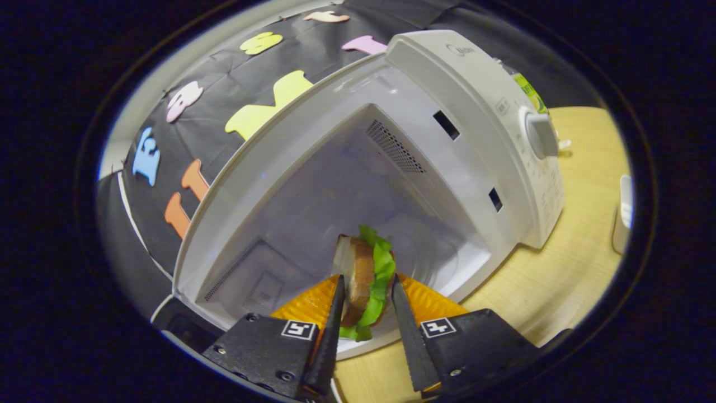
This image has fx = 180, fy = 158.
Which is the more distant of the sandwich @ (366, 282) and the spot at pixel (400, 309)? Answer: The sandwich @ (366, 282).
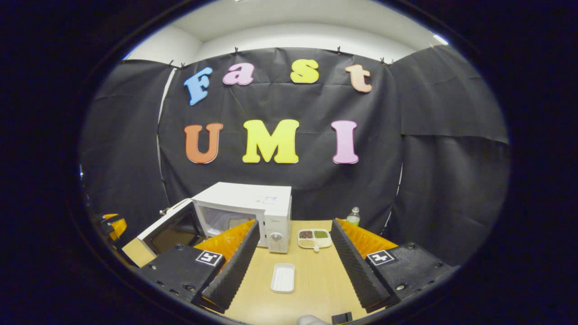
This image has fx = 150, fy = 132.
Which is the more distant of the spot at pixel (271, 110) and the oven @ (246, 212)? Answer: The spot at pixel (271, 110).
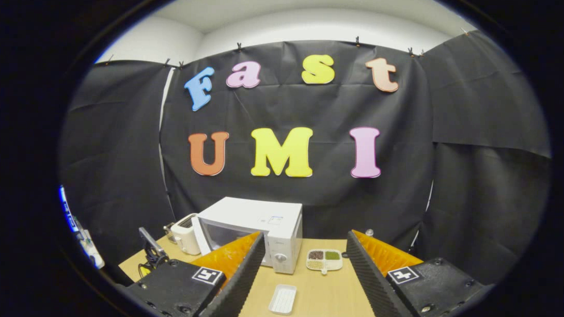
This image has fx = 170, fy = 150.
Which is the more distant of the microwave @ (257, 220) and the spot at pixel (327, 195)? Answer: The spot at pixel (327, 195).
